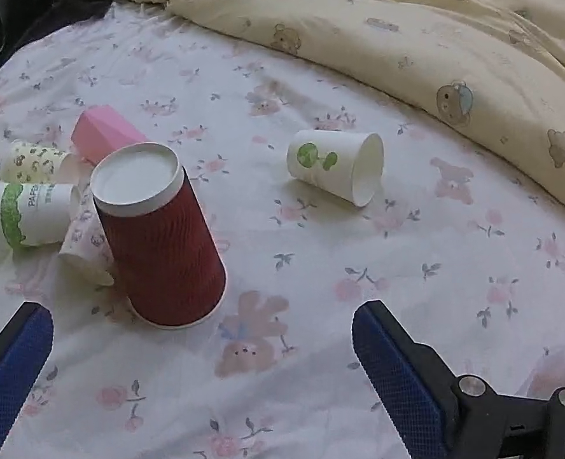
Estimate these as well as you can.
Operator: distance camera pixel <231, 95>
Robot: Pixel <231, 95> sits about 52 cm away.
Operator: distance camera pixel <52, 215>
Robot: Pixel <52, 215> sits about 30 cm away.
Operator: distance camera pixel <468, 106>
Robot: Pixel <468, 106> sits about 41 cm away.
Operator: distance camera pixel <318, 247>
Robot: Pixel <318, 247> sits about 35 cm away.
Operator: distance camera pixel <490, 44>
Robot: Pixel <490, 44> sits about 49 cm away.
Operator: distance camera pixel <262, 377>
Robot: Pixel <262, 377> sits about 26 cm away.
